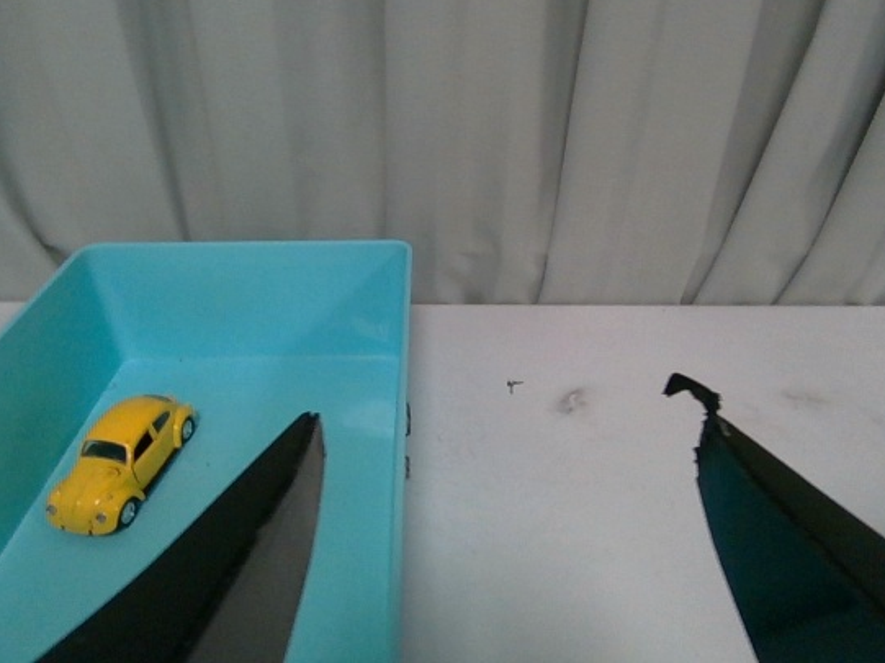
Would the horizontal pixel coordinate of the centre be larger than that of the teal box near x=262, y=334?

yes

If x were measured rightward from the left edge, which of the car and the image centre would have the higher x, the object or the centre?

the centre

